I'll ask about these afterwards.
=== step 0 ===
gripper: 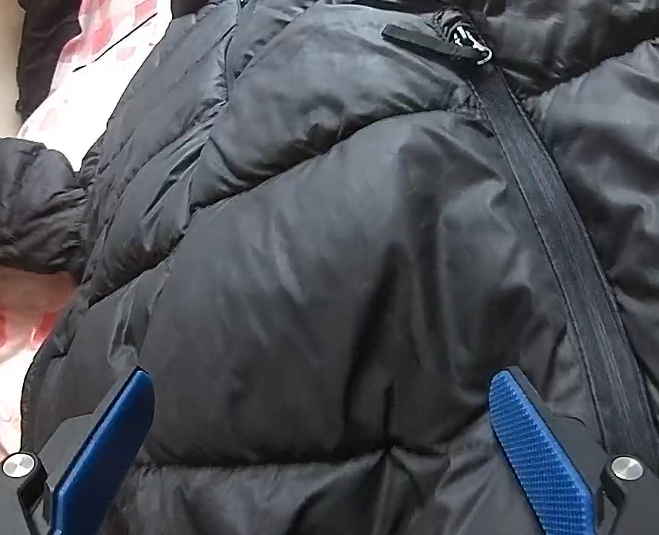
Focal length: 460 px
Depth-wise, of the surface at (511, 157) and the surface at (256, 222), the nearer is the surface at (511, 157).
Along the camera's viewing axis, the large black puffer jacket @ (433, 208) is 129 mm out.
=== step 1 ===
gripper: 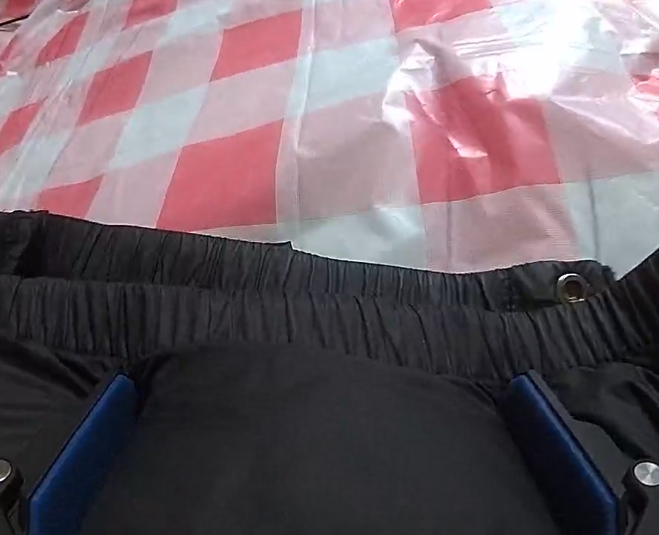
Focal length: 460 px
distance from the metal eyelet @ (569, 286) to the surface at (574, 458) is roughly 73 mm
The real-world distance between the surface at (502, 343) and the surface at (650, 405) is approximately 52 mm.
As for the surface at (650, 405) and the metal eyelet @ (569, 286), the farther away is the metal eyelet @ (569, 286).
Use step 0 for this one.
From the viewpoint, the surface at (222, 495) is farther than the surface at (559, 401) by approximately 28 mm.
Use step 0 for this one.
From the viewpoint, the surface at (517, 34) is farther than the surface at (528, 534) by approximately 47 mm.
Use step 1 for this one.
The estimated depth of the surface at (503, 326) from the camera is 131 mm.
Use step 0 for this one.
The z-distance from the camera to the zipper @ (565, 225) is 113 mm.
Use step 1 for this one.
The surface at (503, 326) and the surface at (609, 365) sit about 39 mm from each other.
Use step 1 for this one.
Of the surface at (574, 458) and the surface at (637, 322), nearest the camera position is the surface at (574, 458).
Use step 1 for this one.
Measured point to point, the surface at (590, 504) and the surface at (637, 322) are 81 mm apart.
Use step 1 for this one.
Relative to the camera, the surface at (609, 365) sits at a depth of 121 mm.
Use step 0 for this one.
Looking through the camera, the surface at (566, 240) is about 111 mm away.
